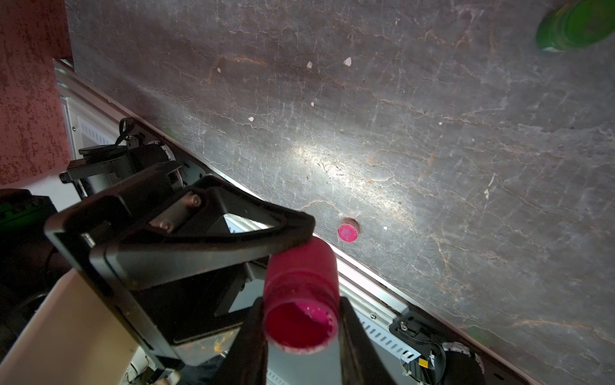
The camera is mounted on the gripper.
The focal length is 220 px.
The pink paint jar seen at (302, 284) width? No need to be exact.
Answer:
3 cm
